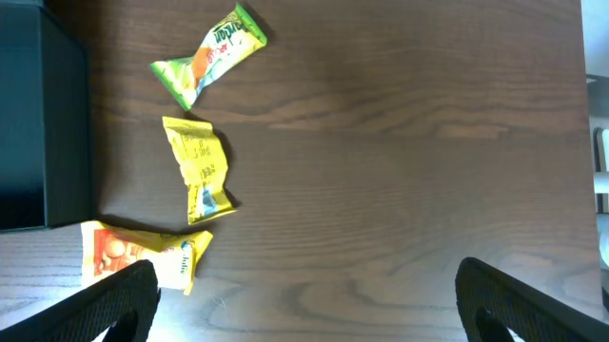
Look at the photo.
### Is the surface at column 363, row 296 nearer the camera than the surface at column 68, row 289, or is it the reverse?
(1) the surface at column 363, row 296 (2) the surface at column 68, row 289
2

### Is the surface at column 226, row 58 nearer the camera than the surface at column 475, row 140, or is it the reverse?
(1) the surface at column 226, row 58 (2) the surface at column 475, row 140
1

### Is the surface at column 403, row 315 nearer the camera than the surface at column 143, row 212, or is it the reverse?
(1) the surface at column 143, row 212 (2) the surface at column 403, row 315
1

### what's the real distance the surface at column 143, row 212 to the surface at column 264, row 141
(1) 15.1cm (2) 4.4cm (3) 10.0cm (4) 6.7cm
1

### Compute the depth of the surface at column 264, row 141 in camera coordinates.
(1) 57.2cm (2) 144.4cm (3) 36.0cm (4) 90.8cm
3

